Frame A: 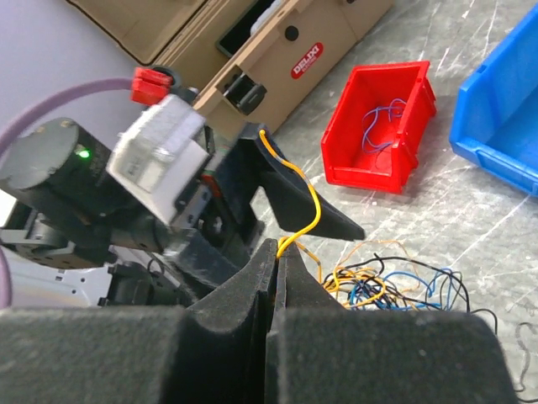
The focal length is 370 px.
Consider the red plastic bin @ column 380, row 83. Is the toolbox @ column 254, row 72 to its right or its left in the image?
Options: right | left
left
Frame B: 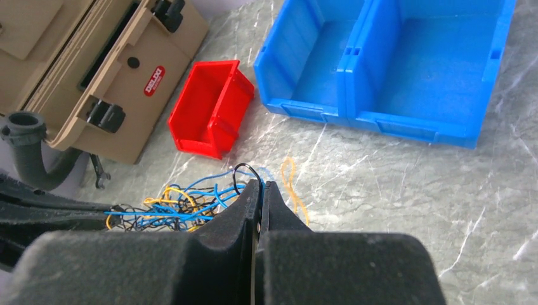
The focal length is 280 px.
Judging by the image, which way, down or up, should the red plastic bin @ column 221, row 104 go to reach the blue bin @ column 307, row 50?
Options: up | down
up
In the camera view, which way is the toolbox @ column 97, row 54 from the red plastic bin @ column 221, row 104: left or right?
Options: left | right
left
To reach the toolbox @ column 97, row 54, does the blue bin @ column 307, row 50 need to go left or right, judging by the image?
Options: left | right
left
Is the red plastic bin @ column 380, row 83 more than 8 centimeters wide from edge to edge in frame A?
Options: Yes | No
Yes
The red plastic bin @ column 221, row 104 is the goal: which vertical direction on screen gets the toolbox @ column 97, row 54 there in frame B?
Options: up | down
down
